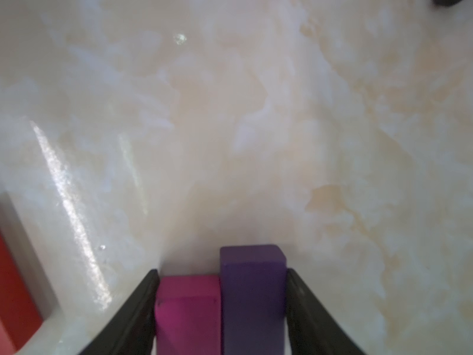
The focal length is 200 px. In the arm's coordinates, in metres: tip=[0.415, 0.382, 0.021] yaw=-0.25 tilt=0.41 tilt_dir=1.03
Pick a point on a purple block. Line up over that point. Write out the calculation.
Purple block: pixel (252, 291)
Where the gripper would land: (221, 283)
Offset right in the image ≈ 0.013 m
Offset up in the image ≈ 0.001 m
Image right, in the arm's axes = (cos(yaw), sin(yaw)) = (cos(-0.25), sin(-0.25)) = (0.969, -0.247)
Image up, in the arm's axes = (-sin(yaw), cos(yaw)) = (0.247, 0.969)
Move = offset right × image right + offset up × image up = 0.013 × (0.969, -0.247) + 0.001 × (0.247, 0.969) = (0.013, -0.002) m
New position = tip + move = (0.415, 0.382) + (0.013, -0.002) = (0.428, 0.380) m
Distance to move = √(0.013² + (-0.002)²) = 0.013 m
Lined up already (within 0.02 m)? 0.013 < 0.02, so yes
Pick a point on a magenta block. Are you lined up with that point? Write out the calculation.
Magenta block: pixel (187, 307)
Where the gripper would land: (221, 283)
Offset right in the image ≈ -0.015 m
Offset up in the image ≈ -0.002 m
Image right, in the arm's axes = (cos(yaw), sin(yaw)) = (cos(-0.25), sin(-0.25)) = (0.969, -0.247)
Image up, in the arm's axes = (-sin(yaw), cos(yaw)) = (0.247, 0.969)
Move = offset right × image right + offset up × image up = -0.015 × (0.969, -0.247) + (-0.002) × (0.247, 0.969) = (-0.015, 0.002) m
New position = tip + move = (0.415, 0.382) + (-0.015, 0.002) = (0.400, 0.384) m
Distance to move = √((-0.015)² + 0.002²) = 0.015 m
Lined up (within 0.02 m)? 0.015 < 0.02, so yes
